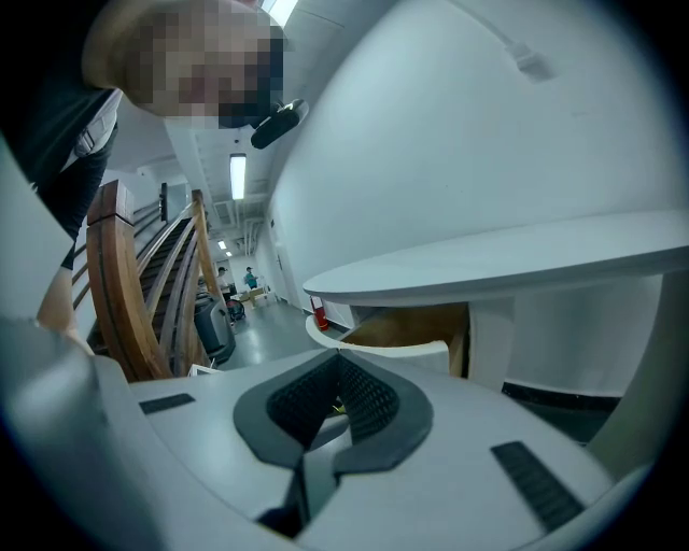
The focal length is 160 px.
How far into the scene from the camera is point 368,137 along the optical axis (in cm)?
74.7

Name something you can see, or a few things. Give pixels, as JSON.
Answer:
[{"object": "open drawer", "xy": [404, 342]}, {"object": "wooden post", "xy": [118, 291]}]

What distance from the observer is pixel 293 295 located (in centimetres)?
301.4

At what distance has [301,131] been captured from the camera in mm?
1276

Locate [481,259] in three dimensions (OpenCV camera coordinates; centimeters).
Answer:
(14.7, -1.5, 14.5)

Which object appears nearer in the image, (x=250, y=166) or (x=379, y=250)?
(x=379, y=250)

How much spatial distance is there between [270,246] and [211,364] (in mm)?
2956

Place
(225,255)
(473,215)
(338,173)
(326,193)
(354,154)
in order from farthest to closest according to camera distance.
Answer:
(225,255) > (326,193) > (338,173) > (354,154) > (473,215)

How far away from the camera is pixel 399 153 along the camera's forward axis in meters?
0.646

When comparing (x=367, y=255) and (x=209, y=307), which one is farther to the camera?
(x=209, y=307)

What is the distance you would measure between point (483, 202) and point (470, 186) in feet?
0.250

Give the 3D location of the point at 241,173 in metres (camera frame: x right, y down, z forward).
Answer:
(-1.378, -1.329, 1.753)

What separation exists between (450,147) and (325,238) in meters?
1.137

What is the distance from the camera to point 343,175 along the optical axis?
39.63 inches

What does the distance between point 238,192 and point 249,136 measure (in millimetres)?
955

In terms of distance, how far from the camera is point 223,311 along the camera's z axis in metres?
1.682

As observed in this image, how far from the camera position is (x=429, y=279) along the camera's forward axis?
132 mm

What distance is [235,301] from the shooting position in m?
3.098
